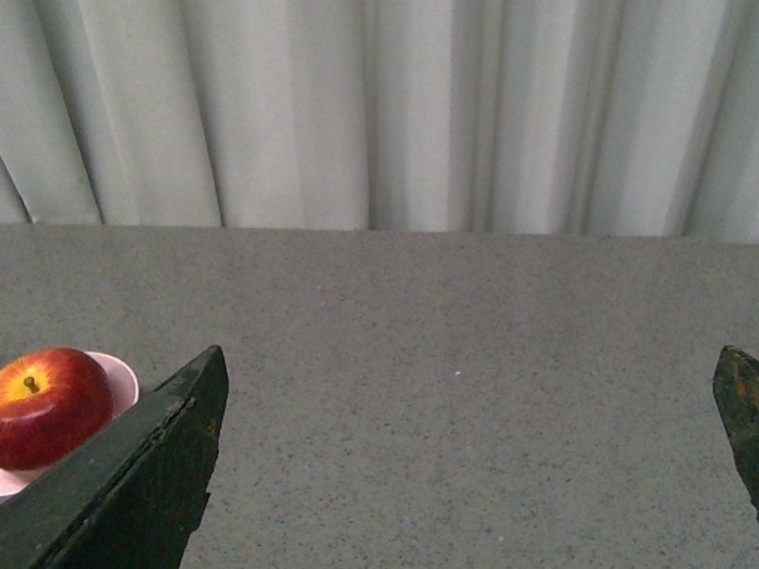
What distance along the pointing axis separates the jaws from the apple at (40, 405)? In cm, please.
19.0 cm

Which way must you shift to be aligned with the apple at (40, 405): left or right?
Left

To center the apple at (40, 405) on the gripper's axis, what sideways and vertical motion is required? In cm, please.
24.5 cm to the left / 21.6 cm down

